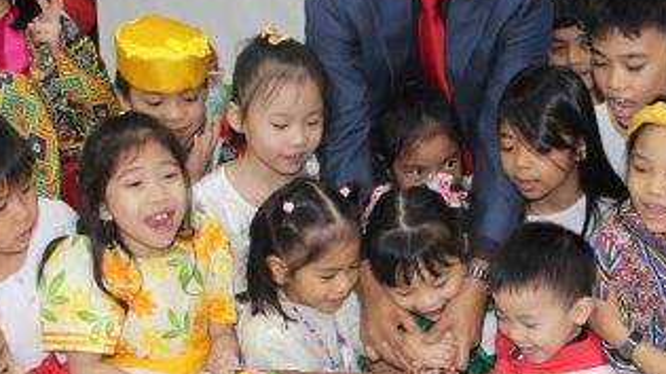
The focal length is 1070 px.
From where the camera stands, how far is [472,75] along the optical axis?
8.86 ft

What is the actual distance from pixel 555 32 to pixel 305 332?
3.99 feet

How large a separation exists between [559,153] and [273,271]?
2.38ft

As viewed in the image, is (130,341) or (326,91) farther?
(326,91)

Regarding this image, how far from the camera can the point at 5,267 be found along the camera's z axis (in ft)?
7.67

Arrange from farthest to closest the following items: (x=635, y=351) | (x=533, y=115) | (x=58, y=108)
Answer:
(x=58, y=108)
(x=533, y=115)
(x=635, y=351)

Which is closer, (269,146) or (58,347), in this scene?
(58,347)

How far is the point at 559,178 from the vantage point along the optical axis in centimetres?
250

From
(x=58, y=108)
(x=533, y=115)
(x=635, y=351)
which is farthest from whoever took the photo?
(x=58, y=108)

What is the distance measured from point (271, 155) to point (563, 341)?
0.84 metres

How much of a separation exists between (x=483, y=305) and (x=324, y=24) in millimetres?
812

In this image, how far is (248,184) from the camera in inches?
104

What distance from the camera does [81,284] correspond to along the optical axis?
2120 millimetres

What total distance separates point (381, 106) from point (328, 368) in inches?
30.7

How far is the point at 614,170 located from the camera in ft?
8.70

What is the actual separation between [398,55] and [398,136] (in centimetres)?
21

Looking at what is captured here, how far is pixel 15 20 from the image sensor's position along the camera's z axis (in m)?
3.20

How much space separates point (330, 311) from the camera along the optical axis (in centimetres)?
237

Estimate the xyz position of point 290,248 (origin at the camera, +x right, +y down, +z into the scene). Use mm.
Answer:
(-87, 128, 2254)

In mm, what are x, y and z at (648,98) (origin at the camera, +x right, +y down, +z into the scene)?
(764, -216, 2539)

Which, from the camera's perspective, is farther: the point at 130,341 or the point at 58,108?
the point at 58,108

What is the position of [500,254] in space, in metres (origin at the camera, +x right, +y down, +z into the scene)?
(0.35, 0.14, 2.23)

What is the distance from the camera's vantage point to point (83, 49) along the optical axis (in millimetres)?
3142
